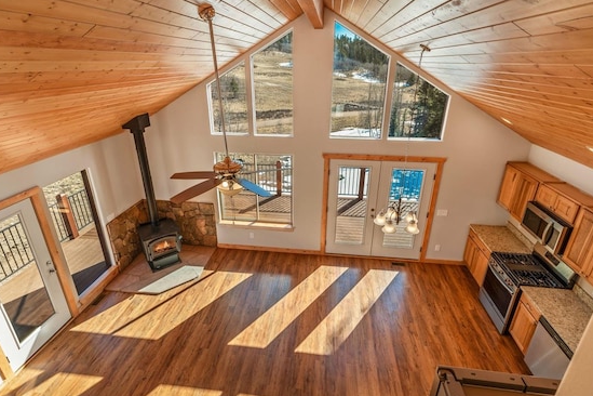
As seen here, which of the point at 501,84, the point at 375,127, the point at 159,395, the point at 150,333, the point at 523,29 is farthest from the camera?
the point at 375,127

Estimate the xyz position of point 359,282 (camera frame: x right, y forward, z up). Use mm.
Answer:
(1103, 5528, -1491)

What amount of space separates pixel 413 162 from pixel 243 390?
170 inches

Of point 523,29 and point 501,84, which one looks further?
point 501,84

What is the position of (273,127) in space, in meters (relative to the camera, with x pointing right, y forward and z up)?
(-0.40, 5.69, 1.26)

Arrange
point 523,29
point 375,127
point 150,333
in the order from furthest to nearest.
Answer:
point 375,127 > point 150,333 > point 523,29

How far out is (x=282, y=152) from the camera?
5.76 m

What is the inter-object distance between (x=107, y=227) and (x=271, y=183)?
2.97 meters

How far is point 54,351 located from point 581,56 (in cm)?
589

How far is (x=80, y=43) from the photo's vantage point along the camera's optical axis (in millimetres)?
2019

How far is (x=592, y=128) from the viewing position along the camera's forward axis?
98.7 inches

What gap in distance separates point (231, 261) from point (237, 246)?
447mm

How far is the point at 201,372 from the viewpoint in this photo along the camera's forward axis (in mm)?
3877

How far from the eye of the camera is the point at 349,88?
5.35 meters

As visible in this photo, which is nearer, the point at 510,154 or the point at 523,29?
the point at 523,29

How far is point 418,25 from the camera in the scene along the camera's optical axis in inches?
101

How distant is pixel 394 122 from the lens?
5.41 metres

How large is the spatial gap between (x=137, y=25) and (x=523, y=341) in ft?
17.2

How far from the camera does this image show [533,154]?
5048 mm

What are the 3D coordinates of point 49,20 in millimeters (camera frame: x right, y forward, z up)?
(-1256, 1633, 902)

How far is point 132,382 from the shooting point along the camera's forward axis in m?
3.73

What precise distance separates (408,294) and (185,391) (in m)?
3.61

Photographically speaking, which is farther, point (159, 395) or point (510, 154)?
point (510, 154)
